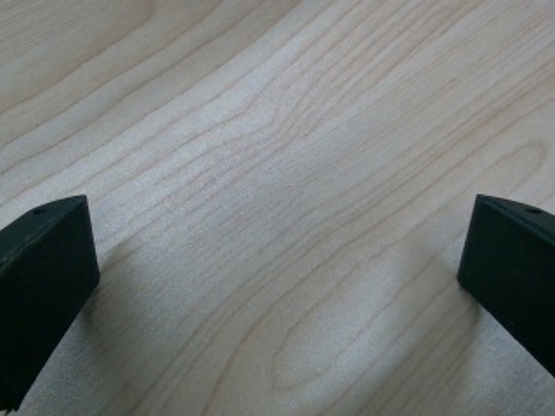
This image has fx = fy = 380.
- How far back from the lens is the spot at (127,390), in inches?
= 2.3
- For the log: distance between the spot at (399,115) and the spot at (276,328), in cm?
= 5.3
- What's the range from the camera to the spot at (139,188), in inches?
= 2.9
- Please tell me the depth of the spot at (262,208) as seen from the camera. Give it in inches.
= 2.9
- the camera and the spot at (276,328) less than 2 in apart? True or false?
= False
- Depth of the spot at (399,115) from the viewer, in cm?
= 8.5
